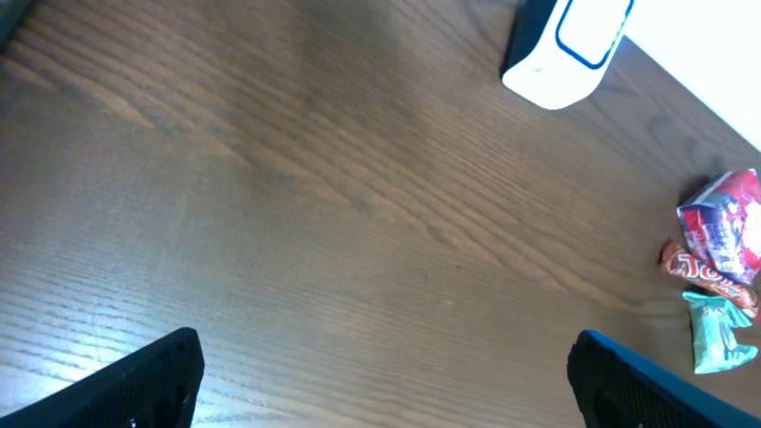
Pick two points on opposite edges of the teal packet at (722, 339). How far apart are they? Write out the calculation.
Actual size ≈ 10.2 cm
Edges: (715, 296), (727, 369)
Size in pixels = √((727 − 715)² + (369 − 296)²) = 74 px
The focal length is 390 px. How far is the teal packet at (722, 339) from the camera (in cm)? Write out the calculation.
Distance from the camera = focal length × actual size ÷ size in pixels = 390 × 10.2 ÷ 74 = 53.8 cm
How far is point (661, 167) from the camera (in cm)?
52.6
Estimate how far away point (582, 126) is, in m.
0.460
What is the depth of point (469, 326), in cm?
38.9
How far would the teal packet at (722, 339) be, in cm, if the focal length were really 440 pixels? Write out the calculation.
Distance from the camera = focal length × actual size ÷ size in pixels = 440 × 10.2 ÷ 74 = 60.6 cm
